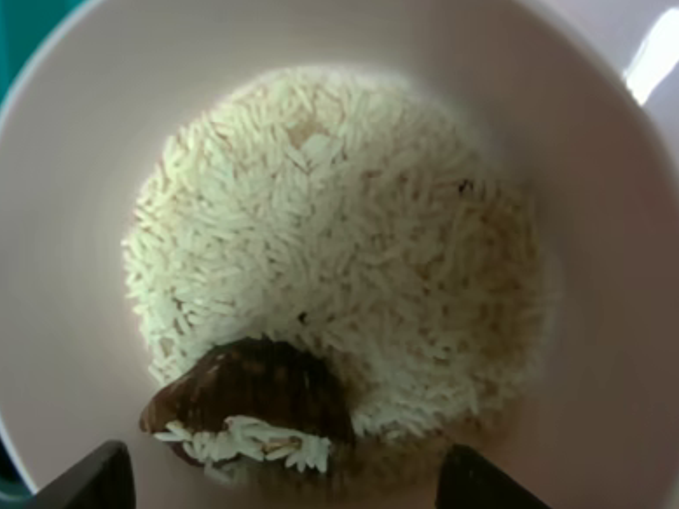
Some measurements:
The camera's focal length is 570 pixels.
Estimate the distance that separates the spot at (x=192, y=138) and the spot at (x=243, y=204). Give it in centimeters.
around 1.8 centimeters
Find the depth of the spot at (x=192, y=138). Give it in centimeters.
around 11.9 centimeters
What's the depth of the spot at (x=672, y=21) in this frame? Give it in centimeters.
around 11.0 centimeters
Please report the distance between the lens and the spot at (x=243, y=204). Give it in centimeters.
around 12.1 centimeters
